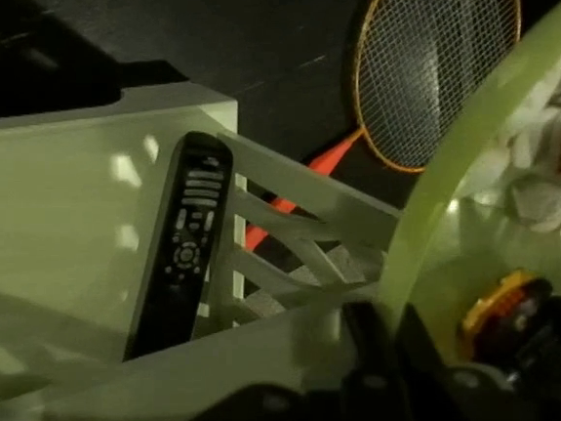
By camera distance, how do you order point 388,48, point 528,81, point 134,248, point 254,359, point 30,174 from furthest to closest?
point 388,48
point 134,248
point 30,174
point 254,359
point 528,81

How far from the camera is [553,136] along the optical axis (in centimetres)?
17.0

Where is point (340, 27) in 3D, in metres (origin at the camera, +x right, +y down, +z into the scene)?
(0.066, -0.201, 0.817)

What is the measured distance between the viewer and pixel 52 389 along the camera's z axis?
1.001ft

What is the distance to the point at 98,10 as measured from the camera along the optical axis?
649 millimetres

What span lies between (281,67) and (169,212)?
24.3 centimetres

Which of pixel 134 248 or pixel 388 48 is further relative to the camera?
pixel 388 48

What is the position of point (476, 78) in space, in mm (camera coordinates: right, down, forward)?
(261, -175, 988)

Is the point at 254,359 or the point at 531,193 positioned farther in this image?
the point at 254,359

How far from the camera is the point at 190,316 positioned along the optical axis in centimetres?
66.4

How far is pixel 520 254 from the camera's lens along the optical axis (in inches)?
7.15

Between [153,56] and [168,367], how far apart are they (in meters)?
0.436

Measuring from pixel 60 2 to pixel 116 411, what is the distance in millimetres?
430

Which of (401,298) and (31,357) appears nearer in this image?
(401,298)

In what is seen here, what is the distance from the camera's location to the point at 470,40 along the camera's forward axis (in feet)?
3.113

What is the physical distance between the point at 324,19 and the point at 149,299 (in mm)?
368

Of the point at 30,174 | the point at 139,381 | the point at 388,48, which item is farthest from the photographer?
the point at 388,48

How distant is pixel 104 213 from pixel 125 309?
3.88 inches

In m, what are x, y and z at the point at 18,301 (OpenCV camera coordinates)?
(-0.225, 0.078, 0.600)

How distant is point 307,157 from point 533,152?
2.220 feet

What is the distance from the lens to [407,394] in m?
0.125

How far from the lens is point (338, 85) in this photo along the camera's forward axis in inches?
33.10

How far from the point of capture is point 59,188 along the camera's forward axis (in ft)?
1.940
